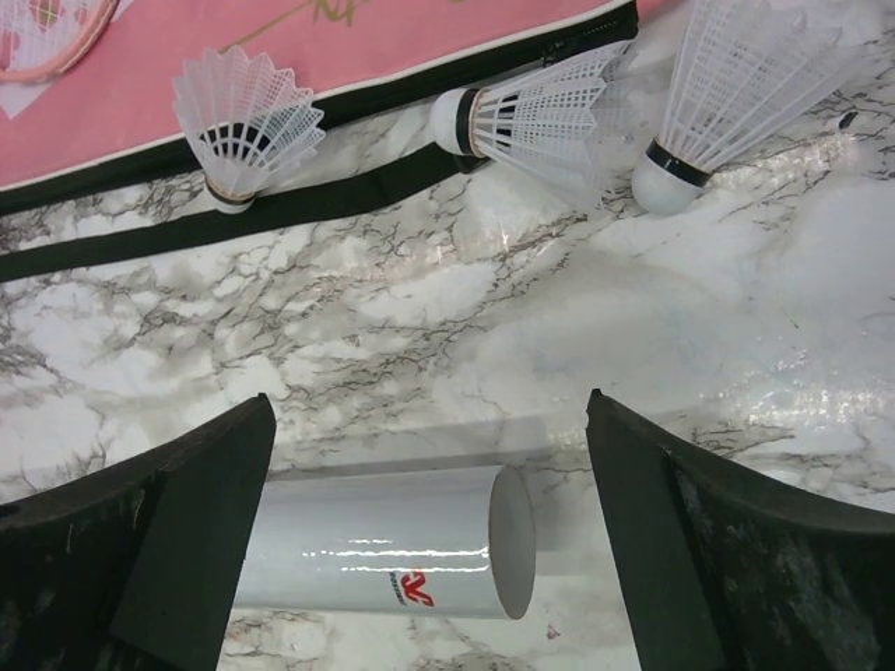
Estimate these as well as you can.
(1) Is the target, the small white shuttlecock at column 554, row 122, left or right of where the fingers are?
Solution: Right
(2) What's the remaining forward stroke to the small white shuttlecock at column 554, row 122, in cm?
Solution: 10.8 centimeters
